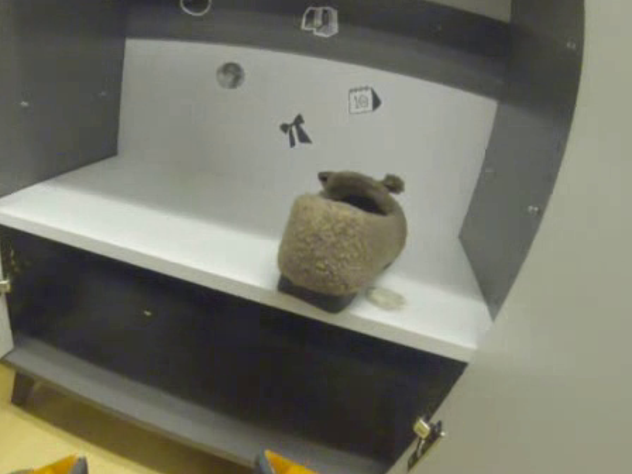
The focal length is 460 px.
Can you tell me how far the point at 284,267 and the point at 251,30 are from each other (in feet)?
1.297

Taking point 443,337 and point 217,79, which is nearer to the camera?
point 443,337

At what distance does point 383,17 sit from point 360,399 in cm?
52.1

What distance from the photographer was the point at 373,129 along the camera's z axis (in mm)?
560

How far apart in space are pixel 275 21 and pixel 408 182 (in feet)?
0.931

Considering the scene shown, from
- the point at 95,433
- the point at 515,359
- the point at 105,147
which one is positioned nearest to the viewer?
the point at 515,359

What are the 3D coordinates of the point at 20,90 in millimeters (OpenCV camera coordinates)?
(-283, -182, 367)

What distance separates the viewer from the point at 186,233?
0.403 metres

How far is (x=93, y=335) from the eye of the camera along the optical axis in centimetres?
48.6

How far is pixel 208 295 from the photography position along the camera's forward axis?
2.076 ft

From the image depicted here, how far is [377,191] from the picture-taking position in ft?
1.256

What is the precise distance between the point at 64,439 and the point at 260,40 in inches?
24.77

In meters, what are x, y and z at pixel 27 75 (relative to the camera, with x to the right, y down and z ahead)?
(-0.278, -0.203, 0.370)

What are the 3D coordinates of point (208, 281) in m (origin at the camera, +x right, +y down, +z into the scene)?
(-0.085, 0.040, 0.351)

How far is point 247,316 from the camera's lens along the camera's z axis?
608mm

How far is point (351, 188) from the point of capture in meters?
0.386

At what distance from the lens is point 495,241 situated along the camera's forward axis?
42.4 cm

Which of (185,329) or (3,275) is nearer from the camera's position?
(3,275)

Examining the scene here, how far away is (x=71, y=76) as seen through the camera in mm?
449

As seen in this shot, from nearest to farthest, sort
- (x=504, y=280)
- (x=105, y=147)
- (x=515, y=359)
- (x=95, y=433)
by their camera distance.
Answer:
(x=515, y=359)
(x=504, y=280)
(x=95, y=433)
(x=105, y=147)

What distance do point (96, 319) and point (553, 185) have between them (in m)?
0.531

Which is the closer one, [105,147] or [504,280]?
[504,280]

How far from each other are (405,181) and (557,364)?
0.390 m
